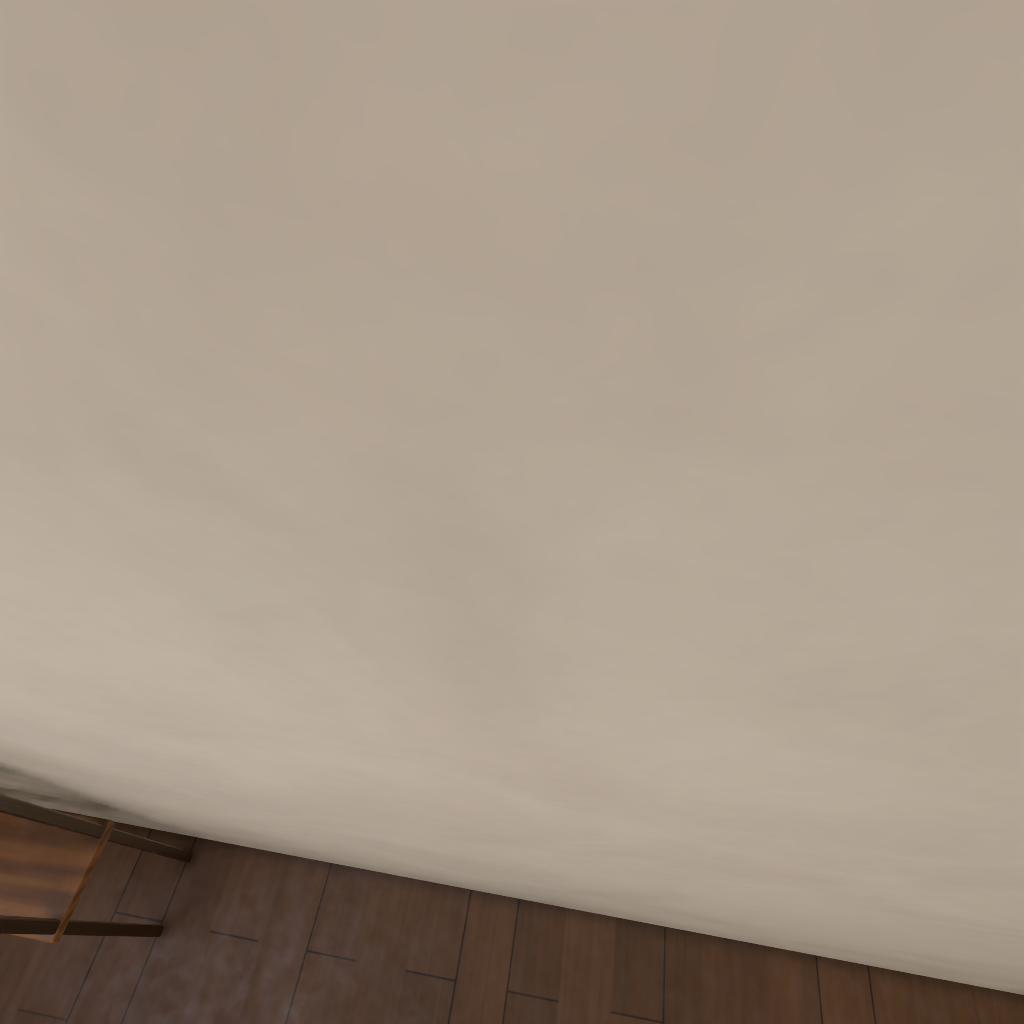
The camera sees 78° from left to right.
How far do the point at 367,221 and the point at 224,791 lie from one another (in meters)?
0.93

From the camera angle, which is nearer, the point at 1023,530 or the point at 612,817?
the point at 1023,530

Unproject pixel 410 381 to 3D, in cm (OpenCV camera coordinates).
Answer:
(-2.5, -3.3, 15.7)

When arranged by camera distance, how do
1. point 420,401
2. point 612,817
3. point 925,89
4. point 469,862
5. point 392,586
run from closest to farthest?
1. point 925,89
2. point 420,401
3. point 392,586
4. point 612,817
5. point 469,862

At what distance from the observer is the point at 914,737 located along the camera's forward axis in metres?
0.30

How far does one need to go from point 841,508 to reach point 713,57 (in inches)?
4.66

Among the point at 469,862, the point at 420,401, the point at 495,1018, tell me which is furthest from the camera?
the point at 495,1018

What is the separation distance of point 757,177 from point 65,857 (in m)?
1.72

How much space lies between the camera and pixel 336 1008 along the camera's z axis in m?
1.54

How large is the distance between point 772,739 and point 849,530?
0.20 meters

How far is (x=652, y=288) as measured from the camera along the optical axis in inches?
4.92

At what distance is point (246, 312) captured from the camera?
0.15 meters

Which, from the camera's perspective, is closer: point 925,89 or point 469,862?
point 925,89

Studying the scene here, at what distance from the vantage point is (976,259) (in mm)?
110

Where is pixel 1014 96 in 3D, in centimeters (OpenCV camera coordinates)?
(7.2, -6.0, 9.0)

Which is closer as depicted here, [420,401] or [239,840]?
[420,401]

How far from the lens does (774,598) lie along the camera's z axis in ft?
0.70

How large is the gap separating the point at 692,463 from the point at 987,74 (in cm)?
9.3

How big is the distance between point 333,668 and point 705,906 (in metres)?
1.03

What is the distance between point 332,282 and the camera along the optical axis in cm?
13.6

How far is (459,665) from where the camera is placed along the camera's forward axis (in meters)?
0.32

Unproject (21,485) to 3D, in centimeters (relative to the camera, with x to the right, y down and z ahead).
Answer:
(-18.3, -1.0, 23.4)

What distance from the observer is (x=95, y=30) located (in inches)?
4.05
